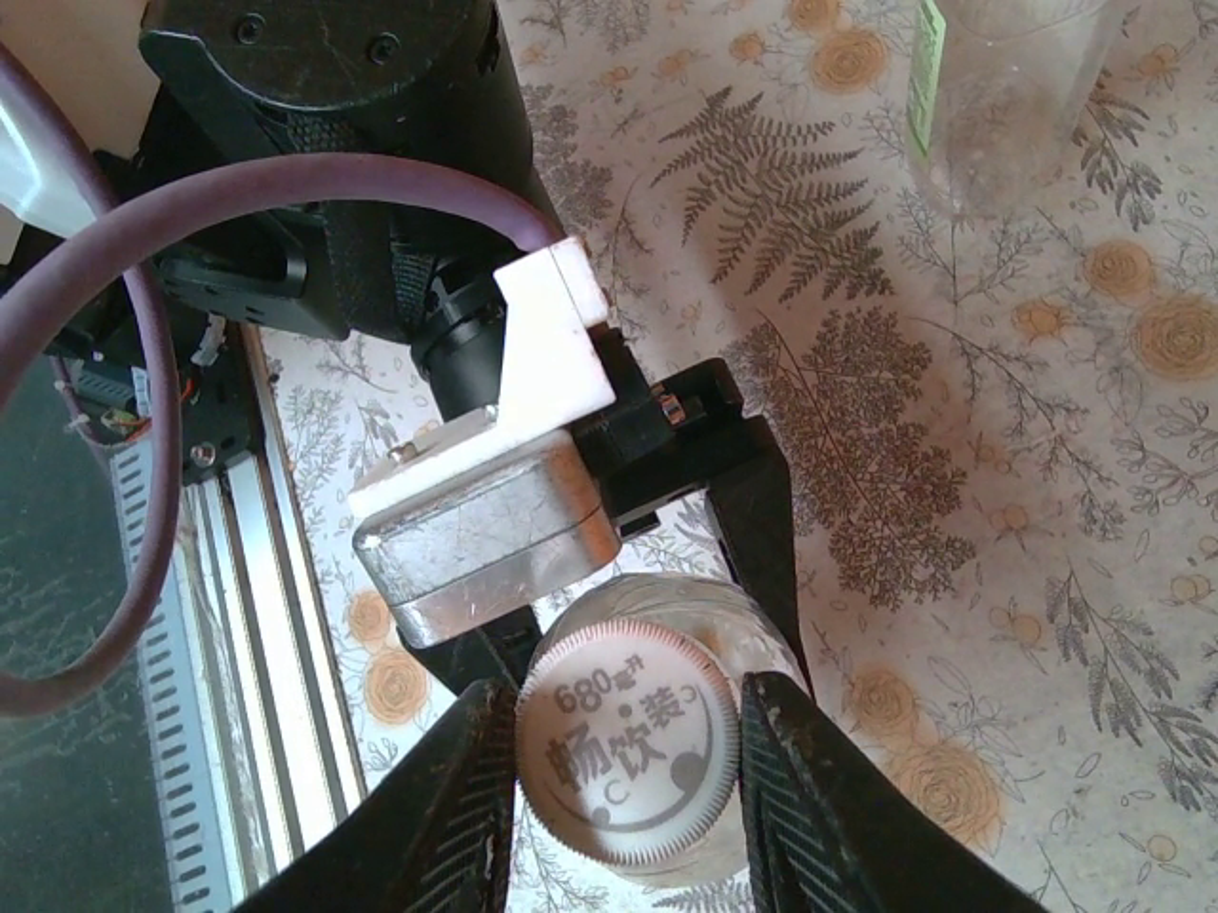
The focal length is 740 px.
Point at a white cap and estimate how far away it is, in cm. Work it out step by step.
Location: (628, 721)
Opposite edges: (628, 621), (628, 866)
Apparent span = 866 - 621 = 245 px
Real span ≈ 2.9 cm
Distance from the camera = focal length * real span / apparent span = 740 * 2.9 / 245 = 8.8 cm
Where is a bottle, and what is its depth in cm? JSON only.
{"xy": [1003, 71], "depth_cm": 26.6}
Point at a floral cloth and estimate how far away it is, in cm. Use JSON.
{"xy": [986, 394], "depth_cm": 33.4}
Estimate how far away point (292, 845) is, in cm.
38.5
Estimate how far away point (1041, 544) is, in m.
0.313
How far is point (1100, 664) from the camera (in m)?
0.297
